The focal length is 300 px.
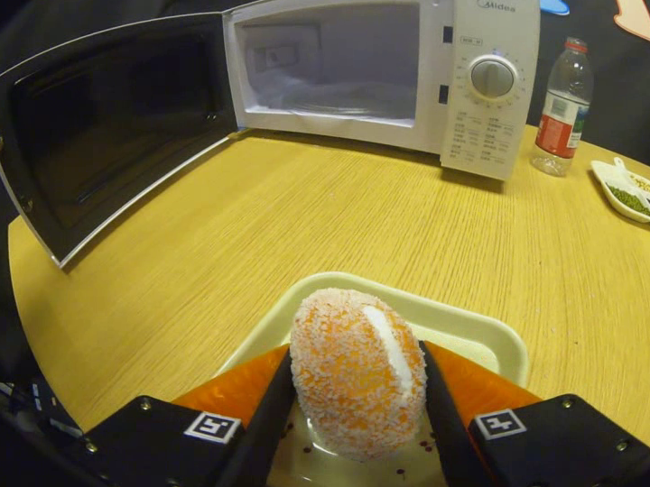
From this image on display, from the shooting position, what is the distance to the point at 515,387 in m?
0.082

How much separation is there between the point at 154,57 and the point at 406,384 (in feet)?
1.356

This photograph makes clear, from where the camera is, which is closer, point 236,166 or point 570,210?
point 570,210

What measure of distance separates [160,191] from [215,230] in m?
0.139

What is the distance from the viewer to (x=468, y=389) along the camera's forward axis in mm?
90

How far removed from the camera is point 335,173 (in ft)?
1.015

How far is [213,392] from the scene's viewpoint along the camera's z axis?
95 mm

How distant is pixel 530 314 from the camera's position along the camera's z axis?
0.161 metres

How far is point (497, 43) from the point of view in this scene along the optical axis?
15.4 cm

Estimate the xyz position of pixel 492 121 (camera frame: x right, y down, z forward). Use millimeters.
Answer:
(154, -129, 214)

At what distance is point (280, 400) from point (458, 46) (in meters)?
0.309

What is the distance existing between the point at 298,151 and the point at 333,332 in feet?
0.997

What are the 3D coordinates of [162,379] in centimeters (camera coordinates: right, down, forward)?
(-11.2, 10.5, 15.3)

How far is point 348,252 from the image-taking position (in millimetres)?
224

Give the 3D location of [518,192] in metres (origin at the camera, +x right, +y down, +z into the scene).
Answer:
(0.214, -0.063, 0.264)

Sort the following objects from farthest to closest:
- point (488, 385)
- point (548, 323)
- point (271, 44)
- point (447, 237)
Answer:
1. point (271, 44)
2. point (447, 237)
3. point (548, 323)
4. point (488, 385)

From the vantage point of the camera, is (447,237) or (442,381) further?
(447,237)

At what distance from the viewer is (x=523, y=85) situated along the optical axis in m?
0.171

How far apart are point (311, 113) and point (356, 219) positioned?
7.64 inches

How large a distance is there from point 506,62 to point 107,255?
437mm

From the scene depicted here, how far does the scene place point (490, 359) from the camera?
14.3cm

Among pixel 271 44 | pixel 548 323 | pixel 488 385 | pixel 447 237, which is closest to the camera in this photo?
pixel 488 385

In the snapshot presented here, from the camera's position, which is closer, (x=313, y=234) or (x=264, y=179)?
(x=313, y=234)
